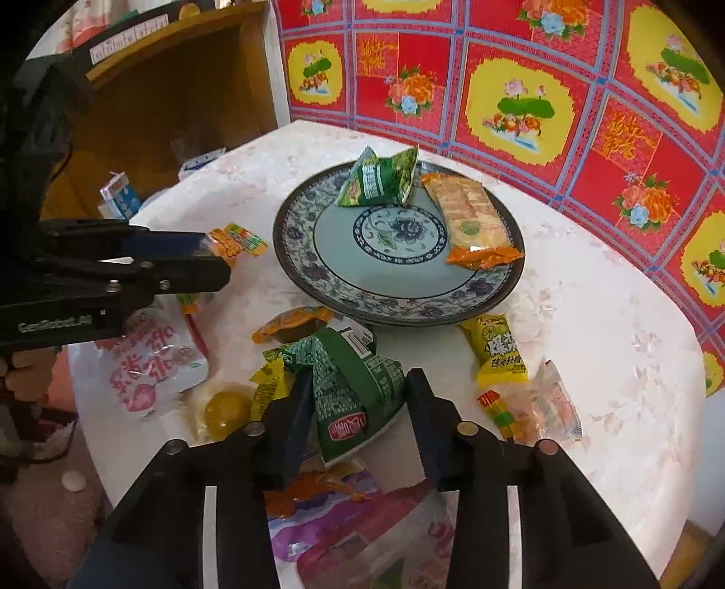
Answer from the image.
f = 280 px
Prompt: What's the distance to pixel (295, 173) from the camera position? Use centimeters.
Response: 25.5 cm or so.

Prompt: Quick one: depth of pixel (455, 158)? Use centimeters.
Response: Around 29.1 cm.

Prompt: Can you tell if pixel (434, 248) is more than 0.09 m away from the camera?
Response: yes

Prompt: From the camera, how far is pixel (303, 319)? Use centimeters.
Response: Roughly 13.7 cm.

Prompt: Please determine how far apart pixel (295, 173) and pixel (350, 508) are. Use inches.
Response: Around 11.0 in, point to point.

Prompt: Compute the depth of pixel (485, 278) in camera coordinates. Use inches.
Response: Approximately 6.5 in.

